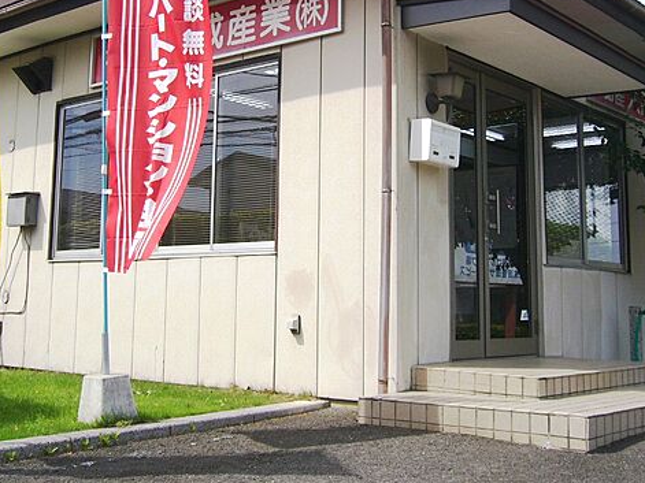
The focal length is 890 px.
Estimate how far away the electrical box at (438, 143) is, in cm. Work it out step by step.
Edge pixels: (409, 143), (461, 143)
Actual size: about 34.6 cm
Size in the image = 461 - 409 = 52 px
Depth = focal length * actual size / size in the image = 890 * 34.6 / 52 = 592.2 cm
